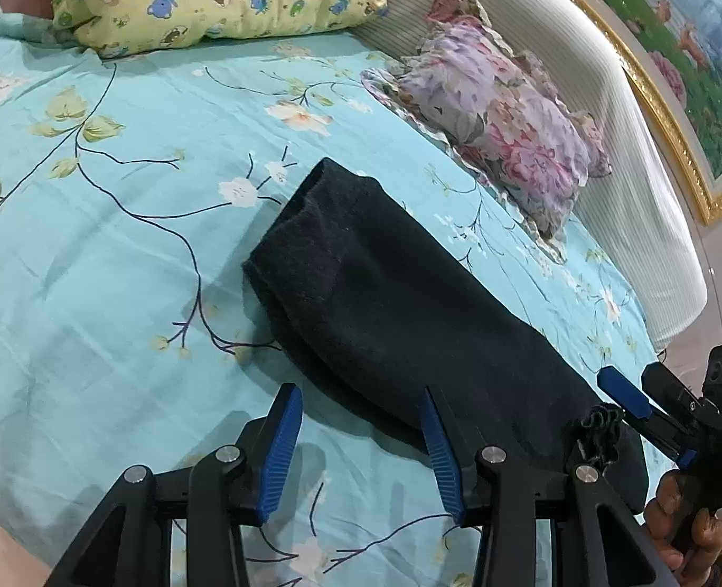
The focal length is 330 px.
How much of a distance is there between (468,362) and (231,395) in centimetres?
16.1

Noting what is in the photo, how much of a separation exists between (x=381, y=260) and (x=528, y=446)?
0.19 meters

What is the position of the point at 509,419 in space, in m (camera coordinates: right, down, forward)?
(0.117, 0.098, 0.223)

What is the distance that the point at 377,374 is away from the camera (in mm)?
156

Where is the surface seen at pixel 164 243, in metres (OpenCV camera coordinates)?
(-0.108, -0.029, 0.156)

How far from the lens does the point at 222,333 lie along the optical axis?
15.3cm

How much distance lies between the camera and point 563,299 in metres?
0.46

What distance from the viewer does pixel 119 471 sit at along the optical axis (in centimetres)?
9.2

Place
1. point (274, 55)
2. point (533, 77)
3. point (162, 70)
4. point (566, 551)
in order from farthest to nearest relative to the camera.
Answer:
point (533, 77) → point (274, 55) → point (162, 70) → point (566, 551)

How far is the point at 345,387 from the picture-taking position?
0.583 ft

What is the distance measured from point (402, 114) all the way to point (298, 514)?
20.07 inches

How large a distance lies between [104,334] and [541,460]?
322 millimetres

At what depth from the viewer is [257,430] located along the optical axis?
86 mm

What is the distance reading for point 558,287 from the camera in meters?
0.47

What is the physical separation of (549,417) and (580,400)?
0.07 meters

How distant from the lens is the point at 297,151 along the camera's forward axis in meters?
0.27

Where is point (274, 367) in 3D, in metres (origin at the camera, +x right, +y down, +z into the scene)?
(-0.045, 0.038, 0.161)

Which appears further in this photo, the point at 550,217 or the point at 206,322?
the point at 550,217

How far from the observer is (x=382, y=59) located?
49.4cm

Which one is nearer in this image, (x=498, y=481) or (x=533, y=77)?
(x=498, y=481)

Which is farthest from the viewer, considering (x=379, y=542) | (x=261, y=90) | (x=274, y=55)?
(x=274, y=55)

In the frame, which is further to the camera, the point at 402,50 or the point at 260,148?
the point at 402,50

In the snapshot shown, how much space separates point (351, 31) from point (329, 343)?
0.65 meters
